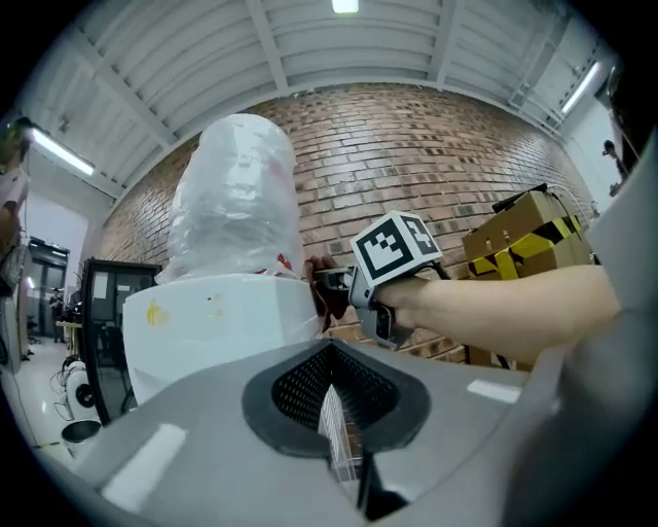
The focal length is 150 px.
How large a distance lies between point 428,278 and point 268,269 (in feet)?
1.686

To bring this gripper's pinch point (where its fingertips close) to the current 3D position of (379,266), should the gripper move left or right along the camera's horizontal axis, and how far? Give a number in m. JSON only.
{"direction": "right", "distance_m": 0.047}

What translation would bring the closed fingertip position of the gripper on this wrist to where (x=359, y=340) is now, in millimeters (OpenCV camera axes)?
(94, 198, 360)

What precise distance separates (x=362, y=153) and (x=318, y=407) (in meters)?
0.843

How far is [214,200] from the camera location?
0.190 m

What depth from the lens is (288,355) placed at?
78mm

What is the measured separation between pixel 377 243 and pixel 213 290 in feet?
0.538

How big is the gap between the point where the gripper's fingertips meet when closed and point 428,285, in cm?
11.1

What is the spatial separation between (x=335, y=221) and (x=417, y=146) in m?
0.620

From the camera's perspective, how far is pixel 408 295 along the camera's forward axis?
6.16 inches

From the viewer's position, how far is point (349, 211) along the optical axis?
572mm

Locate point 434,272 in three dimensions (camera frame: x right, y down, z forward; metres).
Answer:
(0.378, 0.032, 0.486)

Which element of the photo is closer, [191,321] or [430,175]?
[191,321]

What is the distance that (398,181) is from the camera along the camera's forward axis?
1.901ft

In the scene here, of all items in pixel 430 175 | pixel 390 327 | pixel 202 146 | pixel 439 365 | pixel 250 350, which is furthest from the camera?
pixel 430 175

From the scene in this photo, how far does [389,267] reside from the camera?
154mm

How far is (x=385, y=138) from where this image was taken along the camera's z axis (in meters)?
0.646

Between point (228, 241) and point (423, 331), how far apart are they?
0.589 metres

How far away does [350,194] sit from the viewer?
0.590 metres

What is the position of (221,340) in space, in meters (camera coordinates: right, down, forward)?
(-0.083, 0.060, 0.100)

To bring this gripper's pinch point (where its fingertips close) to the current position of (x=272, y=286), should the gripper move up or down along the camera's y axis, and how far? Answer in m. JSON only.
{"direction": "up", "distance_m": 0.036}

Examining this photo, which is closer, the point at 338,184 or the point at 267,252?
the point at 267,252

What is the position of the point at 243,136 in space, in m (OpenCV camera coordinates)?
(-0.170, -0.255, 0.235)

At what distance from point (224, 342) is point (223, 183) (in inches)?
9.00

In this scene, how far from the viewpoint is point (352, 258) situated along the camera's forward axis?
532 mm

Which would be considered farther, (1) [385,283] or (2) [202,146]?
(2) [202,146]

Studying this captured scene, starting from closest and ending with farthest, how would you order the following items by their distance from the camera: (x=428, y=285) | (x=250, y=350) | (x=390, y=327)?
(x=250, y=350) < (x=428, y=285) < (x=390, y=327)
